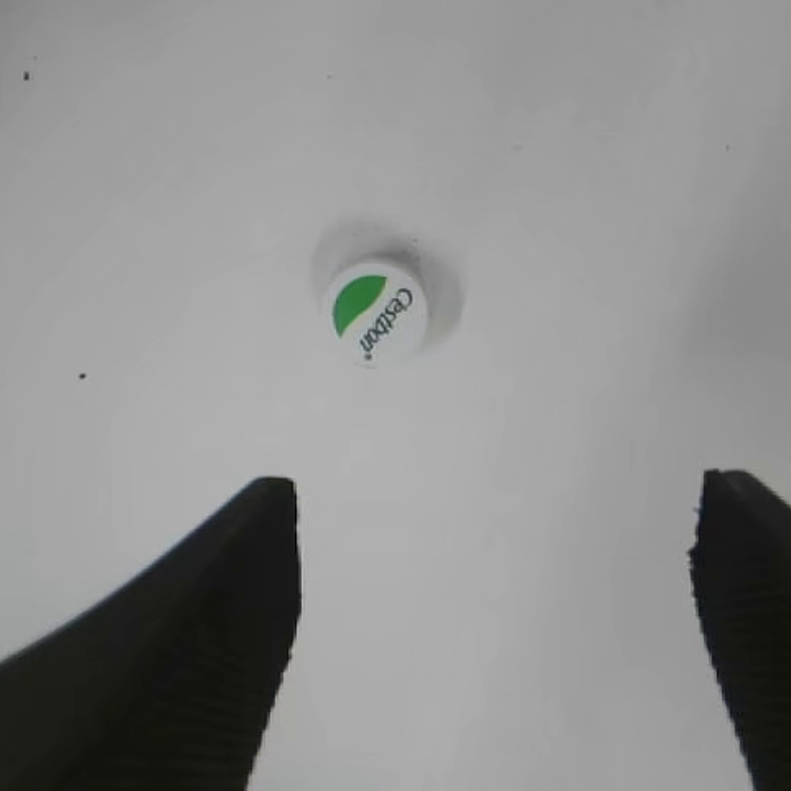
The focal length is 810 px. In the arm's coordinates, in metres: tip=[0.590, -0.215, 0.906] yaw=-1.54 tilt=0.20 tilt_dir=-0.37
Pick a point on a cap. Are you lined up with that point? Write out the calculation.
Cap: pixel (378, 315)
Going straight down, the gripper lands at: (462, 349)
Offset right in the picture ≈ -0.024 m
Offset up in the picture ≈ 0.013 m
Picture right, in the arm's axes = (cos(yaw), sin(yaw)) = (cos(-1.54), sin(-1.54)) = (0.031, -1.000)
Picture up, in the arm's axes = (-sin(yaw), cos(yaw)) = (1.000, 0.031)
Move = offset right * picture right + offset up * picture up = -0.024 * (0.031, -1.000) + 0.013 * (1.000, 0.031) = (0.012, 0.024) m
Goal = tip + move = (0.590, -0.215) + (0.012, 0.024) = (0.602, -0.191) m
Length of the move = sqrt(0.012^2 + 0.024^2) = 0.027 m
Lined up (within 0.02 m)? 0.027 >= 0.02, so no
